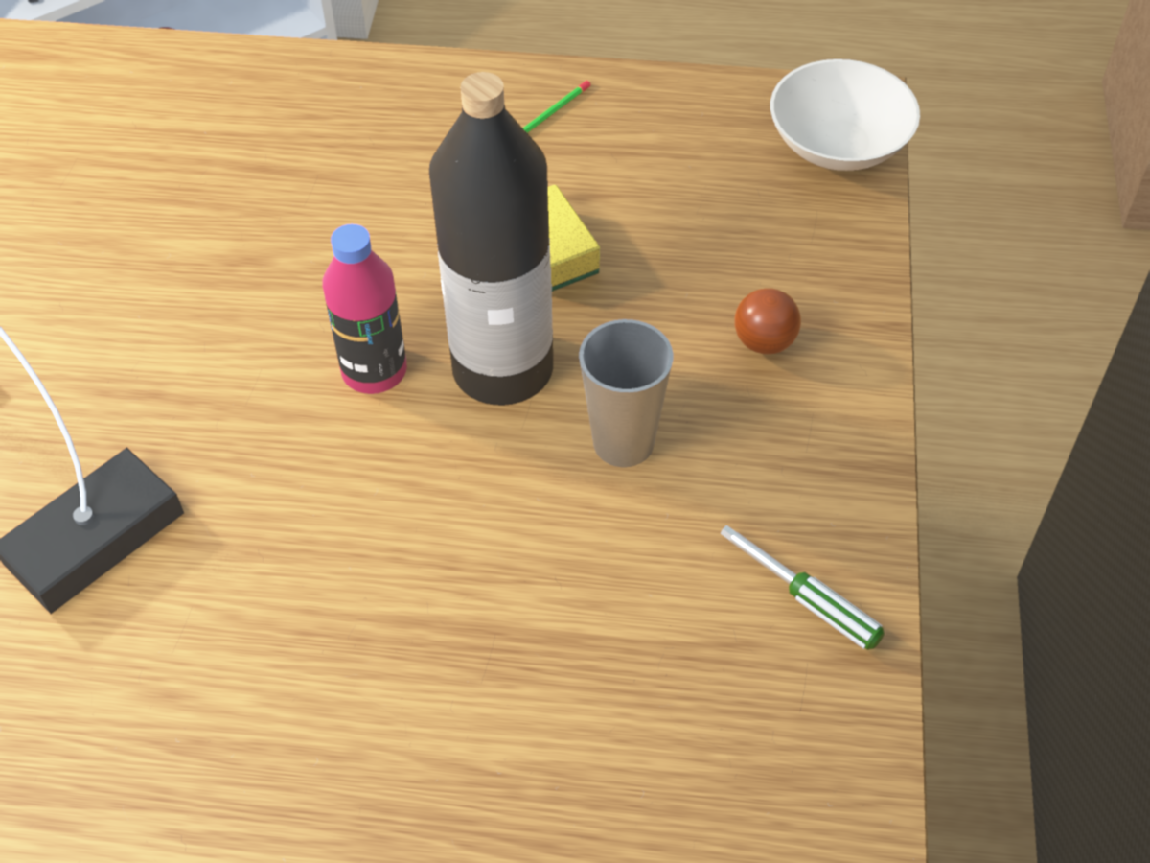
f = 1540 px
[INFO] the ball aperture needed: 0.06 meters
[INFO] width of the bottle near (363, 314) in scene: 0.06 meters
[INFO] the cup actual length: 0.12 meters
[INFO] the pencil depth (from camera): 1.51 meters
[INFO] the cup span across: 0.06 meters
